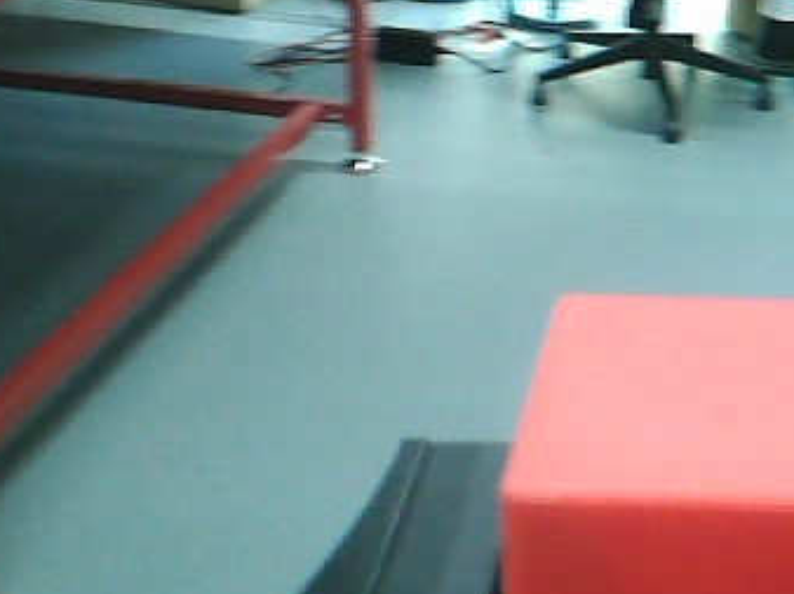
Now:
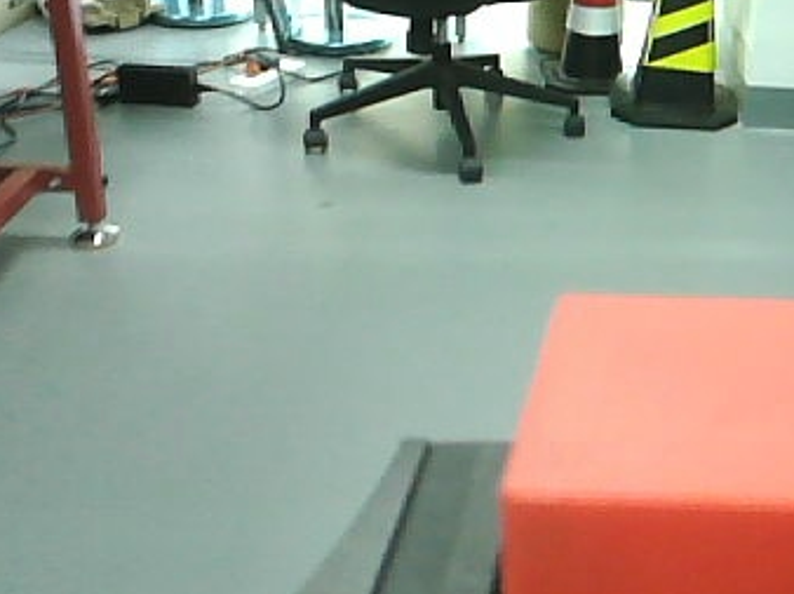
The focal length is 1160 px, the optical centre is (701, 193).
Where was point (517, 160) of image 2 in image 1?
[711, 128]
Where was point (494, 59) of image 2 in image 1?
[690, 39]
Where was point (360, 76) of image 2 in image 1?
[576, 48]
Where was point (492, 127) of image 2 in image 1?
[689, 98]
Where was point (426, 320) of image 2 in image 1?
[632, 252]
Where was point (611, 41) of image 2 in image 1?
out of view
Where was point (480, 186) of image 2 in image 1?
[679, 147]
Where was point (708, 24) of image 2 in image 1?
out of view
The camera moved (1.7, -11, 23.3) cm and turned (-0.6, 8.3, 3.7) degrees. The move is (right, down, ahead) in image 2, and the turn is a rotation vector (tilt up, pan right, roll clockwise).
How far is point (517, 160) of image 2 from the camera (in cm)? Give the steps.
In image 1: (711, 128)
Lens distortion: small
Corrected for the turn = (711, 128) rotated by (0.6, -8.3, -3.7) degrees = (537, 120)
Parallax in y = 120 − 160 = -40 px
Pixels from centre = 120 − 193 = -73 px
Depth = (focal length × move down − pixels from centre × move ahead) / parallax = (1160 × (-11) − (-73) × 23.3) / (-40) = (-12760 − (-1700.9)) / (-40) = -11059.1 / (-40) = 276.5 cm
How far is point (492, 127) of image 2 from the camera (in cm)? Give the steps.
In image 1: (689, 98)
Lens distortion: small
Corrected for the turn = (689, 98) rotated by (0.6, -8.3, -3.7) degrees = (513, 91)
Parallax in y = 91 − 127 = -36 px
Pixels from centre = 91 − 193 = -102 px
Depth = (focal length × move down − pixels from centre × move ahead) / parallax = (1160 × (-11) − (-102) × 23.3) / (-36) = (-12760 − (-2376.6)) / (-36) = -10383.4 / (-36) = 288.4 cm
